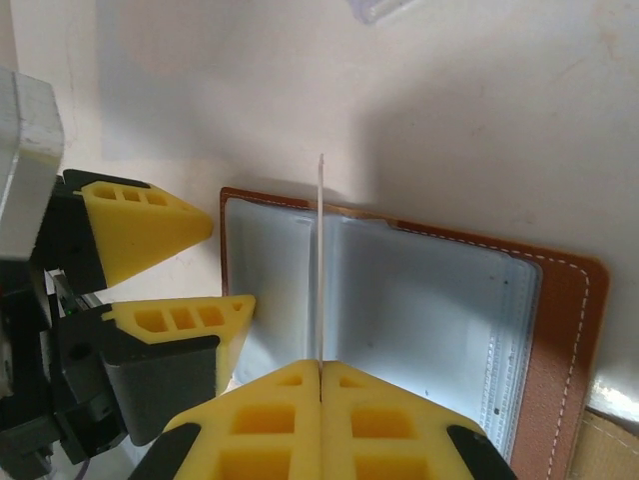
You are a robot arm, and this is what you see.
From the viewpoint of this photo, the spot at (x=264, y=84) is 17 centimetres away.
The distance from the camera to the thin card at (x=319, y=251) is 14 centimetres.
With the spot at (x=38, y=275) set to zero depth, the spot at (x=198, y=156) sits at 7 centimetres.
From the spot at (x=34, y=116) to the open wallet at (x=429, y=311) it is 12 centimetres.
